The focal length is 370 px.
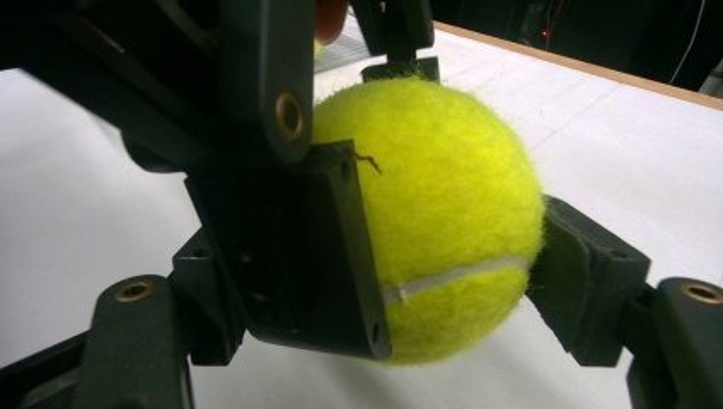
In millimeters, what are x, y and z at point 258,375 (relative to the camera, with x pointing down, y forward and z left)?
(64, 138, 38)

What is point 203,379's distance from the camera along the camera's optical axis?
13.6cm

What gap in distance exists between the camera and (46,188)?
21.4 centimetres

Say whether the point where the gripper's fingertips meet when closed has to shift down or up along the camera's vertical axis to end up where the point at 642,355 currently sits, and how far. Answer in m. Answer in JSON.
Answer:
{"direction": "down", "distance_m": 0.019}

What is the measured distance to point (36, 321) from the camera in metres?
0.150

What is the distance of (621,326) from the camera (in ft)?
0.225

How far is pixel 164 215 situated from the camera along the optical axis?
0.657 feet

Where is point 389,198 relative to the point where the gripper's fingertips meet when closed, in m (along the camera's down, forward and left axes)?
(-0.007, -0.057, 0.005)

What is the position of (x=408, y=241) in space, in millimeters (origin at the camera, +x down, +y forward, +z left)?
(5, 55, -7)

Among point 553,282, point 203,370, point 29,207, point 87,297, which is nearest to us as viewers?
point 553,282

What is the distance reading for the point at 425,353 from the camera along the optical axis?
6.8cm

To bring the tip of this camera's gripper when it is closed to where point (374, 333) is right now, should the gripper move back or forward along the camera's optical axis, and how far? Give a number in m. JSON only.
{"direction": "back", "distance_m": 0.050}

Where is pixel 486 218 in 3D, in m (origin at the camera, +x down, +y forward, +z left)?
(0.002, 0.057, -0.019)

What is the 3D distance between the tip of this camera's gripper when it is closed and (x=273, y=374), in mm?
76

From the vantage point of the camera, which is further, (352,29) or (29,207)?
(352,29)

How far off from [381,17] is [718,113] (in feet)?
1.252

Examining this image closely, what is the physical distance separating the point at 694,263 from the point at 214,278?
0.765 ft

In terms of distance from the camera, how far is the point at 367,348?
0.061m

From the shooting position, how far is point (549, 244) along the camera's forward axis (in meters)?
0.081

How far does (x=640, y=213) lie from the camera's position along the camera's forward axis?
0.712 ft

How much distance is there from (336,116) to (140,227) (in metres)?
0.173

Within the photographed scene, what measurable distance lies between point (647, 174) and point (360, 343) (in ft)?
0.891

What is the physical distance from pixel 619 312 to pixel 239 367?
0.126 meters

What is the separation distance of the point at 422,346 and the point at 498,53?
431 millimetres

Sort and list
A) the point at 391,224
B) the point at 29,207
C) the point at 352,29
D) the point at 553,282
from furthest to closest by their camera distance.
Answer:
the point at 352,29
the point at 29,207
the point at 553,282
the point at 391,224

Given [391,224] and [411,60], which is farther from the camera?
[411,60]

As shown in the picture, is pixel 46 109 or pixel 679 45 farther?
pixel 679 45
